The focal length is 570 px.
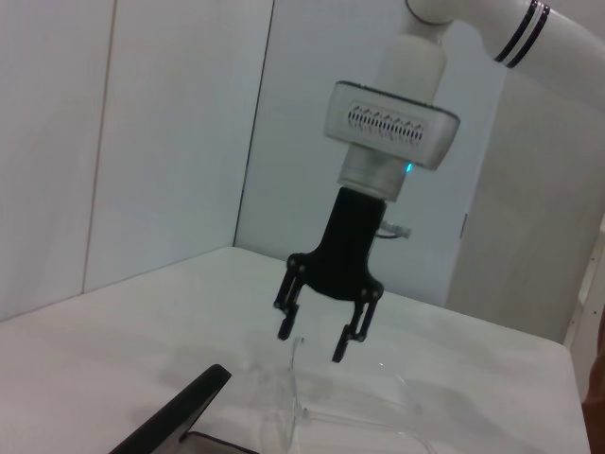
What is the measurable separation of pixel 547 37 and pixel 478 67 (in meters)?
0.45

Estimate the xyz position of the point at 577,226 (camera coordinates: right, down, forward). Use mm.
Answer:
(869, -10, 1800)

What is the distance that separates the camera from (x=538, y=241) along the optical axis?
183.1 centimetres

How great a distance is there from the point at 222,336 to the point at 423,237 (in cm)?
44.3

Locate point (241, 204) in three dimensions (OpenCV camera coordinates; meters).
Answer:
(-0.101, -0.046, 1.067)

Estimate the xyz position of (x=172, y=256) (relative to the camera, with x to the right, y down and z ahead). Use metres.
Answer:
(-0.190, 0.042, 0.886)

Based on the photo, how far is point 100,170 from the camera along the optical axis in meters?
0.68

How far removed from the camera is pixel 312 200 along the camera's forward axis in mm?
1025

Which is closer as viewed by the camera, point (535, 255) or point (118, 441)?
point (118, 441)

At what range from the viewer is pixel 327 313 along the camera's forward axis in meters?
0.81

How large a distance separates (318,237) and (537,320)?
1.14 m

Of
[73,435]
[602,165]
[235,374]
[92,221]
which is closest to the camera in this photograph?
[73,435]

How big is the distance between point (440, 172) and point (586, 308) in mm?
1111

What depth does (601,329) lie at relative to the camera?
117.4 centimetres

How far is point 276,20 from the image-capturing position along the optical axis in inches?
39.33

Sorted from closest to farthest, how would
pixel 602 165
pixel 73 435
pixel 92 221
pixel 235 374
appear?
pixel 73 435
pixel 235 374
pixel 92 221
pixel 602 165

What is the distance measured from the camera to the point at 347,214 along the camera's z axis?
0.50 m

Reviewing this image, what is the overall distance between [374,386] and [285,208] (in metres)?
0.48

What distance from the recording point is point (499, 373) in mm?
727

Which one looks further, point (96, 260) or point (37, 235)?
point (96, 260)

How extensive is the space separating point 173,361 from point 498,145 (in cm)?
148.6

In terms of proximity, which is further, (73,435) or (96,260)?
(96,260)

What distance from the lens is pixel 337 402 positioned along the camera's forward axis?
573 mm
